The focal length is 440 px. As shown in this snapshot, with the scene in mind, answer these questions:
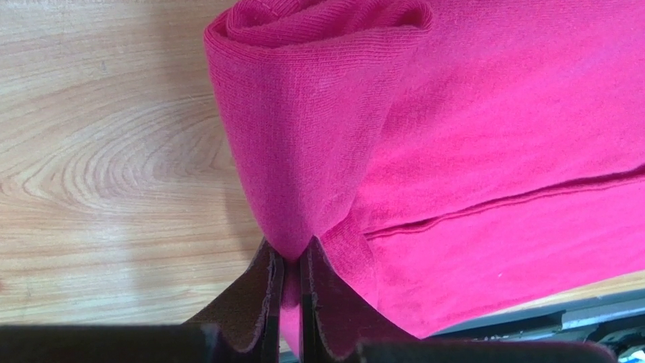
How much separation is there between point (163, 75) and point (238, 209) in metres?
0.065

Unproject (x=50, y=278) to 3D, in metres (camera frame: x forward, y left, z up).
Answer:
(0.172, 0.112, -0.040)

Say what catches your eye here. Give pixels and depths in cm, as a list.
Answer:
- pink t-shirt (516, 94): 15.8 cm

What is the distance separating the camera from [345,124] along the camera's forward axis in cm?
13.0

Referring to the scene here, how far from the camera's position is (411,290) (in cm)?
23.7

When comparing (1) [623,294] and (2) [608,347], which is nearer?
(1) [623,294]

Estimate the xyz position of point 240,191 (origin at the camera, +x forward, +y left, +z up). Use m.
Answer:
(0.165, 0.031, -0.004)

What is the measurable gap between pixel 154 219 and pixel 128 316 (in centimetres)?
7.4

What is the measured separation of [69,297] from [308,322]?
154 millimetres

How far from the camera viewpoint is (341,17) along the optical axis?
0.113 metres

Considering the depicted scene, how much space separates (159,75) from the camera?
122 mm

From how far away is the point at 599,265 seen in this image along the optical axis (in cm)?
27.4

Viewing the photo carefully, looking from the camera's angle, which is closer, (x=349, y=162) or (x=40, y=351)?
(x=40, y=351)

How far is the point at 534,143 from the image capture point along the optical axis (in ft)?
0.588

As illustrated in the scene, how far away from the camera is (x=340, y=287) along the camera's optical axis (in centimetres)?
9.7

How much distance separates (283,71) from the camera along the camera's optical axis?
0.353ft

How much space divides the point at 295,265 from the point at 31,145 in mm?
89
